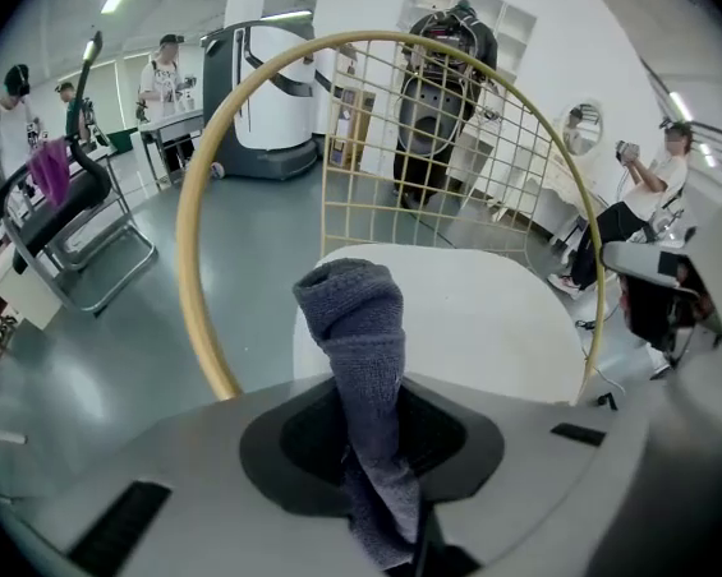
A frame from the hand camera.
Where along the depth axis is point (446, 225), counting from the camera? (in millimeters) 1301 mm
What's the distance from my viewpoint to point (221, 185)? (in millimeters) 1095 mm
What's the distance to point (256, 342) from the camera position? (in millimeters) 592 mm
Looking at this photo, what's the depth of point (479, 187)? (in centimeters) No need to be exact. 178 cm
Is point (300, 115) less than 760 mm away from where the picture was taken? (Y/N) N
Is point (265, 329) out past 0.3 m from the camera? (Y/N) Y
